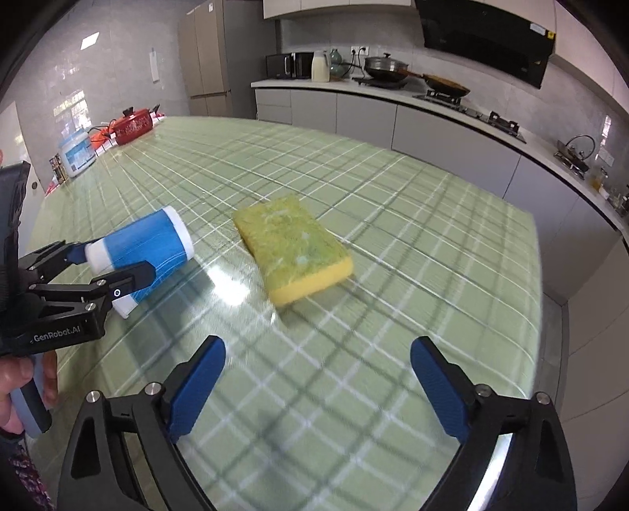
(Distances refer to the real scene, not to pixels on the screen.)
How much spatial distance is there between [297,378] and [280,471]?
60 mm

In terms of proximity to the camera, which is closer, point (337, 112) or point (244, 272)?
point (244, 272)

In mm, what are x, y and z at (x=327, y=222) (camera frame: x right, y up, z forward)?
(10, 46, 225)

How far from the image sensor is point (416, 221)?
0.744ft

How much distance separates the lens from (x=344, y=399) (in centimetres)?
12.7

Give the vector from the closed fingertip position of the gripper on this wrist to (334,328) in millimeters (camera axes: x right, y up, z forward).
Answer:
(11, -1, 28)

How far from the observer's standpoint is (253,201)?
0.818 feet

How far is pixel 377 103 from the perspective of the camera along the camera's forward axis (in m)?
1.156

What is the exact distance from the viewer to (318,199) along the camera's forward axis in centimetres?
24.9

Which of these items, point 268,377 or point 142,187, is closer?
point 268,377

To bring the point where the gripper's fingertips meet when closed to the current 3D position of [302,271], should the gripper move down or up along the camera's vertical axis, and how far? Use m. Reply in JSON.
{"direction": "up", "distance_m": 0.036}

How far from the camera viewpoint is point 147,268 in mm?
136

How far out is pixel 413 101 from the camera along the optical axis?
1.019 metres

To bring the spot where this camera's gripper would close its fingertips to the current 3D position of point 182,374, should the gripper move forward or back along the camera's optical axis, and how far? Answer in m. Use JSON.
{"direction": "back", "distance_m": 0.052}

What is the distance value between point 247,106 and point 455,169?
5.862ft

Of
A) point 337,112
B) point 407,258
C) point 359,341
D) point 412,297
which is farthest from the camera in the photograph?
point 337,112

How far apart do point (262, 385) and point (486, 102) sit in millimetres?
1947

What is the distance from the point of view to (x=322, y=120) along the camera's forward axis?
1468mm

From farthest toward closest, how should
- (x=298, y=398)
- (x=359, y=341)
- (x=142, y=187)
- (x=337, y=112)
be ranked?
(x=337, y=112) → (x=142, y=187) → (x=359, y=341) → (x=298, y=398)

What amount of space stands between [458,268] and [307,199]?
166 mm

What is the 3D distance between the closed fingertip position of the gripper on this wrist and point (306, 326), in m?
0.030

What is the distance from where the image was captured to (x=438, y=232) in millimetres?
217

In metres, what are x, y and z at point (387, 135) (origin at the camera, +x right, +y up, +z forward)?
(0.437, 0.837, 1.265)

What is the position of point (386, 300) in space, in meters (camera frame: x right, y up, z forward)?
(0.051, -0.021, 0.170)

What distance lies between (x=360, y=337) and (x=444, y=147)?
137.9 cm

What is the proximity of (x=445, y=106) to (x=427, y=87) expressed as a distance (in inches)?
18.71

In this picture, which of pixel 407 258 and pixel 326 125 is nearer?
pixel 407 258
